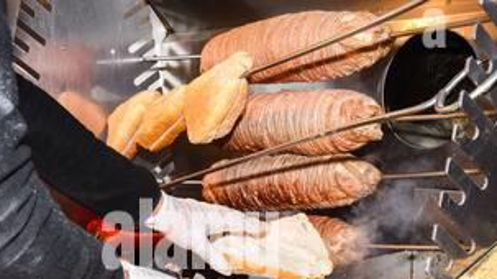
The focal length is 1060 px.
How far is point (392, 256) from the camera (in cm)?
166.0
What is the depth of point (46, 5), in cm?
171.0
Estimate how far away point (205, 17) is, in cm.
179.6
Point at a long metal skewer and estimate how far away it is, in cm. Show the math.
Position in the image: (319, 46)
Edges: (99, 63), (489, 20)
Apparent size = √((489 - 99)² + (63 - 20)²) = 392 px
True size ≈ 51.4 cm
Depth = focal length · true size / apparent size = 1060 · 51.4 / 392 = 139.0 cm
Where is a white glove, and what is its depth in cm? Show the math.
Position in the image: (202, 227)
Edges: (150, 217), (261, 233)
Apparent size = √((261 - 150)² + (233 - 217)²) = 112 px
True size ≈ 17.3 cm
Depth = focal length · true size / apparent size = 1060 · 17.3 / 112 = 163.7 cm
